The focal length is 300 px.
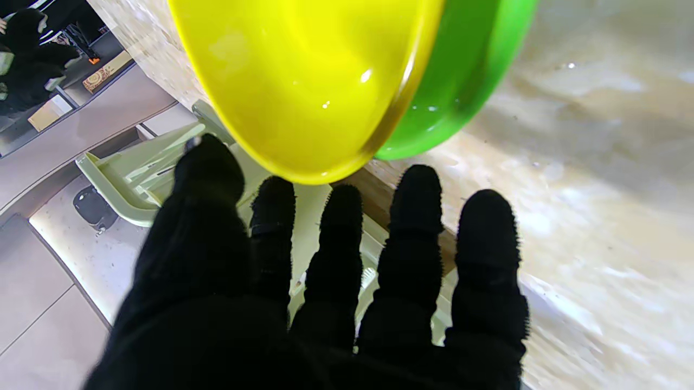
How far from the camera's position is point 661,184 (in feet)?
0.38

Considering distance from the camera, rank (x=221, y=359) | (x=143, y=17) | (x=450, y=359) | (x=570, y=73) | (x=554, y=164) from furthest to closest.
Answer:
(x=143, y=17), (x=554, y=164), (x=570, y=73), (x=450, y=359), (x=221, y=359)

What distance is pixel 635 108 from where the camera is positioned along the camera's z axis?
0.10 meters

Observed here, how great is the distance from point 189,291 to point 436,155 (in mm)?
182

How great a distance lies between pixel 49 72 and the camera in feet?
0.63

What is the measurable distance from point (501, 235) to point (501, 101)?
74 millimetres

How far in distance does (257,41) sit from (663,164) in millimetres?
184

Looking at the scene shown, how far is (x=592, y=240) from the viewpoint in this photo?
158 mm

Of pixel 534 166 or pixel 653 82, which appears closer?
pixel 653 82

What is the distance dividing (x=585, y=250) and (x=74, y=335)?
0.78m

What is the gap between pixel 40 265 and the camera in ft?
1.99

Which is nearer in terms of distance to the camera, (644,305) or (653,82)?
(653,82)

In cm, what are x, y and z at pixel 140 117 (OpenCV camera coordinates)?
(-52.3, -23.2, 81.2)

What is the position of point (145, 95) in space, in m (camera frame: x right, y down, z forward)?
(-0.527, -0.302, 0.839)

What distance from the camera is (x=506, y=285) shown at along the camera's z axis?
0.10 metres

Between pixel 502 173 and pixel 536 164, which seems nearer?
pixel 536 164

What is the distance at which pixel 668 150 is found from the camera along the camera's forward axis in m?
0.10

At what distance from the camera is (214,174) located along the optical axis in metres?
0.08

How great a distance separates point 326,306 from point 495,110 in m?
0.12

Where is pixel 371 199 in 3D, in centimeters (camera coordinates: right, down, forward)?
(4.7, -0.2, 34.0)

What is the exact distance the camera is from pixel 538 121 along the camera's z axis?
0.13 metres

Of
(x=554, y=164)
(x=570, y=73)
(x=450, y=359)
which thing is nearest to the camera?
(x=450, y=359)

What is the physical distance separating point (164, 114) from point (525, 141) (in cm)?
87.5
